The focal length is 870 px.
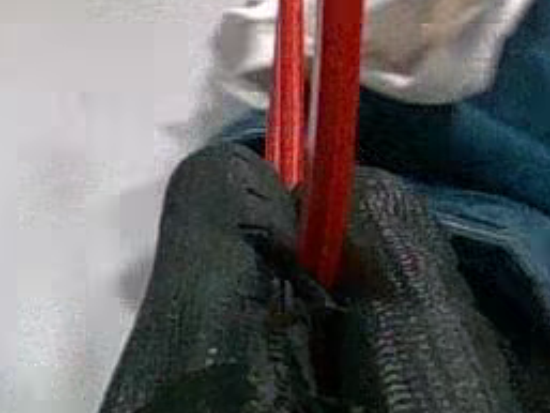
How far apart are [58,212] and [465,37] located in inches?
7.80

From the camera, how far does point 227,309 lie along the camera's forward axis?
0.064m

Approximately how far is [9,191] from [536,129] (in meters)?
0.231

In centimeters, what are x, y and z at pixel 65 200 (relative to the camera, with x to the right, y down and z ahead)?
(-9.5, -0.3, 38.5)

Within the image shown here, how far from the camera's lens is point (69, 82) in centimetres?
50.8

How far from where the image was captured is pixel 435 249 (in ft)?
0.244

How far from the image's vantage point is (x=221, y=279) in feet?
0.220

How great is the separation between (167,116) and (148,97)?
0.030m

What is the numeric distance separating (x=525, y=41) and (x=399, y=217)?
0.253m

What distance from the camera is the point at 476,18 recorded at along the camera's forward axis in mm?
259

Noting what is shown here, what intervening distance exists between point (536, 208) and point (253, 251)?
0.239 m

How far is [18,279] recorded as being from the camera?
33.2cm

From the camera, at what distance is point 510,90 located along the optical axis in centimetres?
30.2

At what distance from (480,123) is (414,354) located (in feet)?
0.770

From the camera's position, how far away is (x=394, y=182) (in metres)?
0.084

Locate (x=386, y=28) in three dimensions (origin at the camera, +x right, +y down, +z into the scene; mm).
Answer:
(33, -54, 261)

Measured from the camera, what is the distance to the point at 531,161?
29.0 centimetres

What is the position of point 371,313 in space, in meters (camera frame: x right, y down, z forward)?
(0.007, 0.008, 0.067)
